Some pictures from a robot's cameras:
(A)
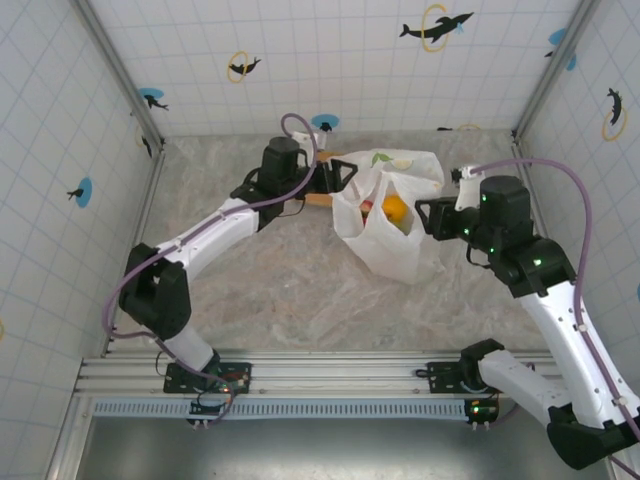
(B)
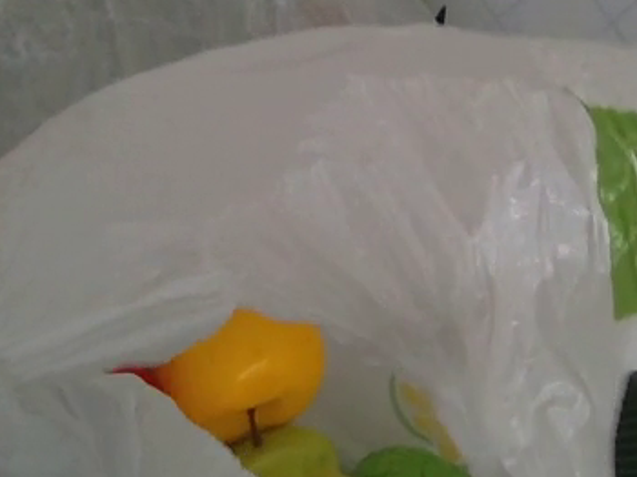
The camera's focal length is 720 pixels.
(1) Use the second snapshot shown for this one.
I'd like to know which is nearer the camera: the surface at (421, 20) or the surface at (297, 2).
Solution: The surface at (297, 2).
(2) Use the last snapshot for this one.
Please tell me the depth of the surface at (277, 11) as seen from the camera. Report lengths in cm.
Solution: Approximately 53.8 cm.
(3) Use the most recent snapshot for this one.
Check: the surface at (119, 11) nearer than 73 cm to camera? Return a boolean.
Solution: True
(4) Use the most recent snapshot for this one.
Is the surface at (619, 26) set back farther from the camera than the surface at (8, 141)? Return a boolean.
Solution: True
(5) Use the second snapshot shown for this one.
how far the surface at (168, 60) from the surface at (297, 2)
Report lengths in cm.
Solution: Approximately 15.2 cm.
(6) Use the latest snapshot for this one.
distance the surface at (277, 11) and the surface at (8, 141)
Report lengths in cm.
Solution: Approximately 24.7 cm.
